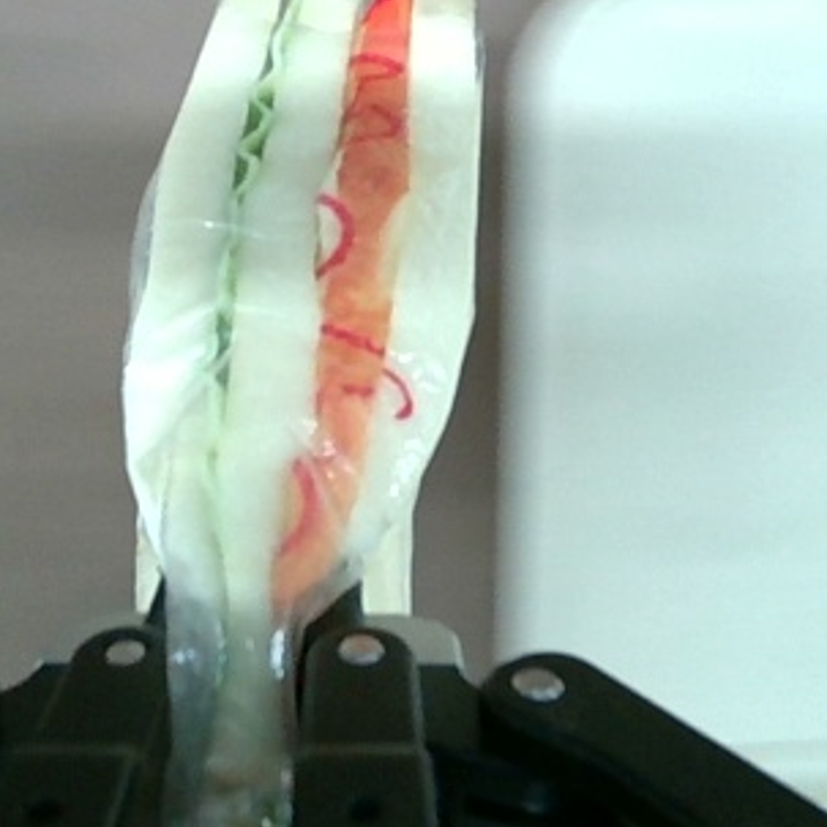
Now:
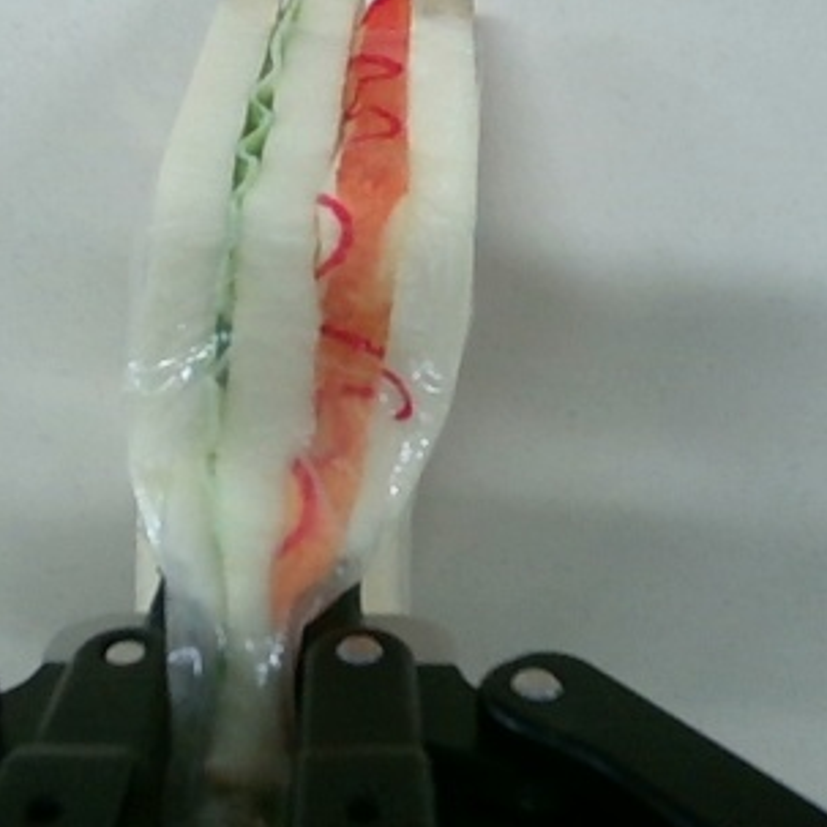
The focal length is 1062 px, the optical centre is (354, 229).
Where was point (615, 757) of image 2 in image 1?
on the gripper
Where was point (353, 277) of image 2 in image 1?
moved
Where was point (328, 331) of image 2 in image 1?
moved
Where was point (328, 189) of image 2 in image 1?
moved
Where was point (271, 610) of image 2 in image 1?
moved
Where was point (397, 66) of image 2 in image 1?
moved
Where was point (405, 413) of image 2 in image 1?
moved
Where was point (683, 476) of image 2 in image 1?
out of view
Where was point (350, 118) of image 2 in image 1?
moved
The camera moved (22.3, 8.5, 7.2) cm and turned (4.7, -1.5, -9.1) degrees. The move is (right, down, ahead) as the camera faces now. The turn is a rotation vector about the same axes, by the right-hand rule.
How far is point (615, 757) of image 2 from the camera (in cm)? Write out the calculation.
Match in image 1: it moves with the camera, so can't triangulate
Depth by eye: about 9.8 cm
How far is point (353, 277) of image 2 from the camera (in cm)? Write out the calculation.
Match in image 1: it moved, so can't triangulate
Depth by eye: about 13.5 cm
